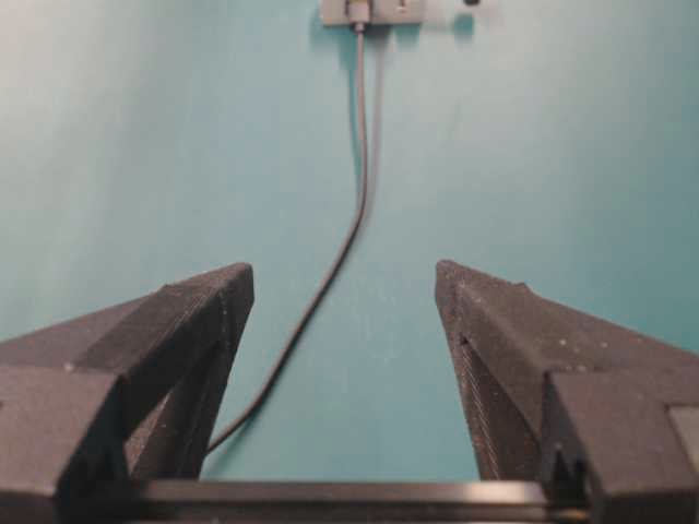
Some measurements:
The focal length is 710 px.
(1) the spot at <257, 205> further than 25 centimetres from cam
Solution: yes
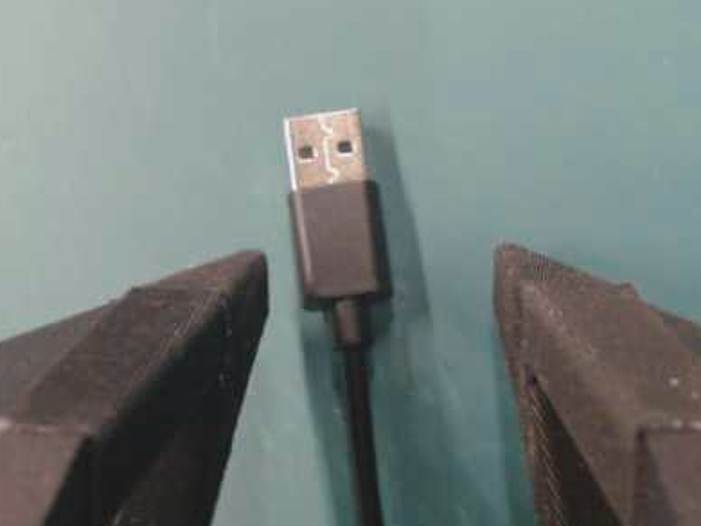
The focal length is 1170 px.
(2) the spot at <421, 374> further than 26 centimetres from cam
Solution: no
